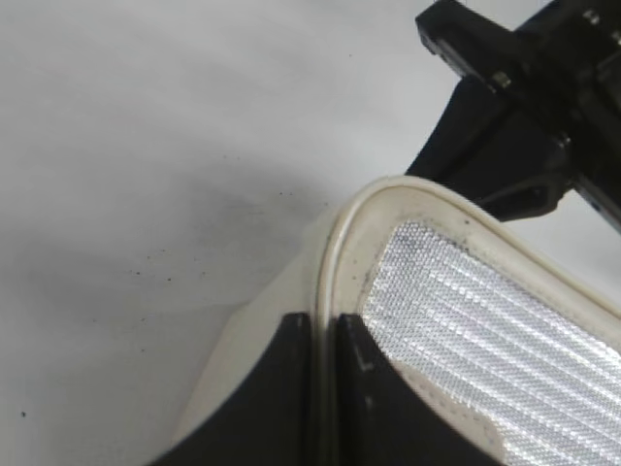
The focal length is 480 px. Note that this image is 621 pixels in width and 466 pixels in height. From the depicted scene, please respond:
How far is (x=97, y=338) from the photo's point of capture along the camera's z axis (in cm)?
23.7

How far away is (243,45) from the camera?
336 mm

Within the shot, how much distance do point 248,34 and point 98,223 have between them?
17.2cm

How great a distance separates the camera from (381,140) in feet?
1.13

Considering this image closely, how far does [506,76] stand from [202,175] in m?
0.18

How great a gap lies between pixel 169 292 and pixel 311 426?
7.00 inches

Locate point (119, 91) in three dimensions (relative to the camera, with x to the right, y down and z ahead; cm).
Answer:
(-11.5, -7.6, 29.1)

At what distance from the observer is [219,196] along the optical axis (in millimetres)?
286

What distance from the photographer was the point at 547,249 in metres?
0.36

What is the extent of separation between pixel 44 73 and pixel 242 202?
0.14m

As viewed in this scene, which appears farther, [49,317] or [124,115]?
[124,115]

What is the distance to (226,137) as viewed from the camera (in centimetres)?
30.3

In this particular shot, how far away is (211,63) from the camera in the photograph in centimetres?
32.0

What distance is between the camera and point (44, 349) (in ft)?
0.75

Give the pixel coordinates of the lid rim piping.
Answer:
(335, 252)

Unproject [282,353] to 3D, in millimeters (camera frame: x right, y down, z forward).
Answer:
(-5, 27, 95)

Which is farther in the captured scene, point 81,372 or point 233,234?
point 233,234
